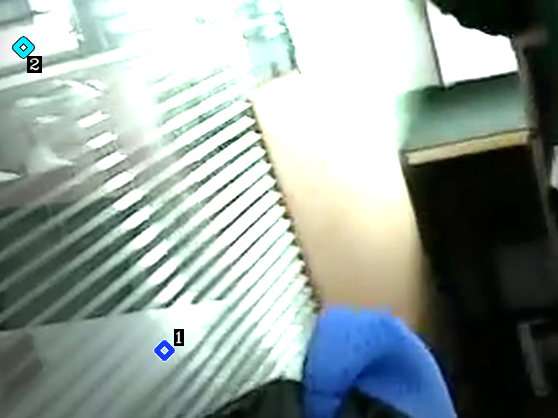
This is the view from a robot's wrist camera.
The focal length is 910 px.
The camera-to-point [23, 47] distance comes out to 1030 mm.
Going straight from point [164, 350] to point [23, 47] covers 375 mm.
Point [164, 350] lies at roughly 1094 mm from the camera.
